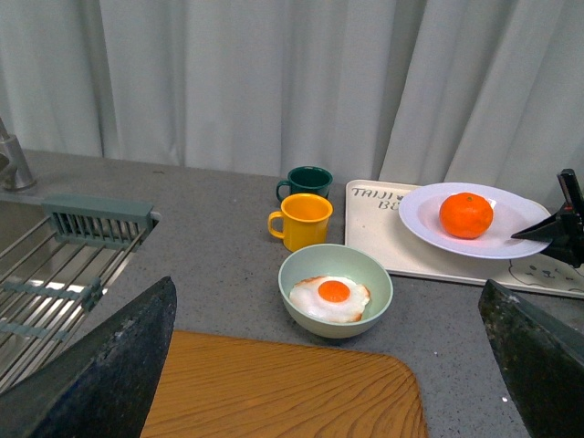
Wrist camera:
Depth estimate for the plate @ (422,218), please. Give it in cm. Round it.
59

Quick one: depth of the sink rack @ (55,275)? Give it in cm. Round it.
57

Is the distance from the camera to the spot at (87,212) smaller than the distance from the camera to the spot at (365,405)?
nope

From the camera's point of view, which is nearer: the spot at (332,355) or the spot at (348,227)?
spot at (332,355)

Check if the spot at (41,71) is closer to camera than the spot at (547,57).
nope

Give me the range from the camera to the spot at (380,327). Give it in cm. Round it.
44

